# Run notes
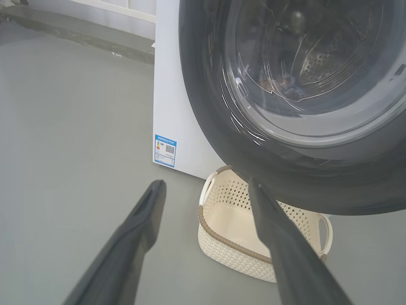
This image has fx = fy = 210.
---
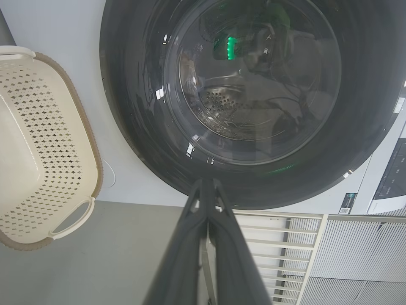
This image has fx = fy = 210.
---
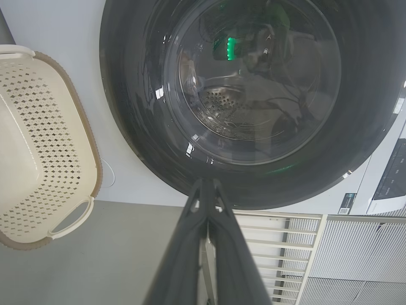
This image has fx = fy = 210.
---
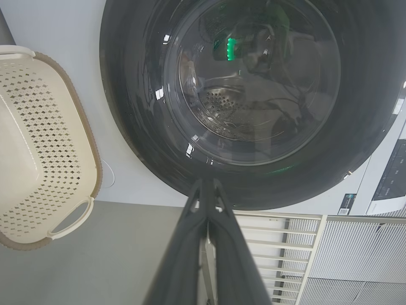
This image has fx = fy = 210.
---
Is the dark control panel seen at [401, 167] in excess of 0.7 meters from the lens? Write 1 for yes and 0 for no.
0
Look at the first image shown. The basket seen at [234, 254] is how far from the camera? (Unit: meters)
0.411 meters
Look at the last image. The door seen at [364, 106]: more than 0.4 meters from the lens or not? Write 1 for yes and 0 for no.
0
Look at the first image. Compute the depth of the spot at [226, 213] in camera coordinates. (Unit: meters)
0.598 meters
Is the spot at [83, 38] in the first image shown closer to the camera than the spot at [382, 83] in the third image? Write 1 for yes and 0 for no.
0
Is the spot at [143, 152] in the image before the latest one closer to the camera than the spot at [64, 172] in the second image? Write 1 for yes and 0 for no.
1
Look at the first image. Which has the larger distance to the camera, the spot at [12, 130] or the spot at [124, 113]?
the spot at [124, 113]
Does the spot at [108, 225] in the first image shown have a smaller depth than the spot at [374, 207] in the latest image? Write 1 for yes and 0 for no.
0
